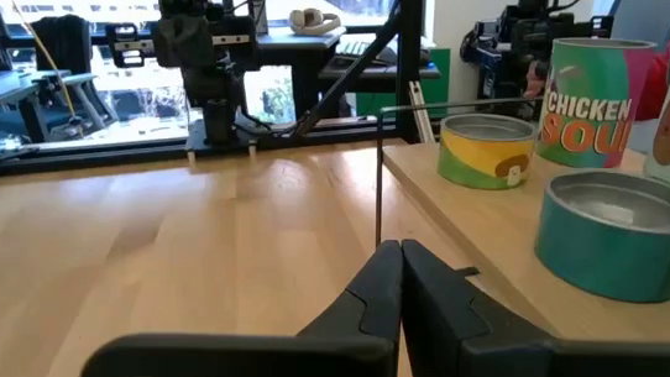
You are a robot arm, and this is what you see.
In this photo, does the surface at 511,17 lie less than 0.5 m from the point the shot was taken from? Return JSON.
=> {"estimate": false}
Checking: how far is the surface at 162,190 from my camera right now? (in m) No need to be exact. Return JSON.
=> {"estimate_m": 0.62}
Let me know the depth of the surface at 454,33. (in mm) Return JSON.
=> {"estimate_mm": 3038}
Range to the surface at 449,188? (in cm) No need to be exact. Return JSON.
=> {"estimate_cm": 26}
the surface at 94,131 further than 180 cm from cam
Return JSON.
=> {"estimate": true}
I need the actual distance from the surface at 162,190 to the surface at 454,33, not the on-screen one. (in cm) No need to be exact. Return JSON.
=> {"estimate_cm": 295}
